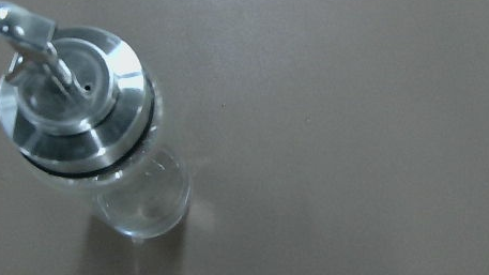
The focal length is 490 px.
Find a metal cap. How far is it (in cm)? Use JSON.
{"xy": [74, 91], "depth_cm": 16.8}
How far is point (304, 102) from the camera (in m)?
0.34
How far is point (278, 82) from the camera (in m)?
0.34
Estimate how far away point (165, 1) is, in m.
0.37
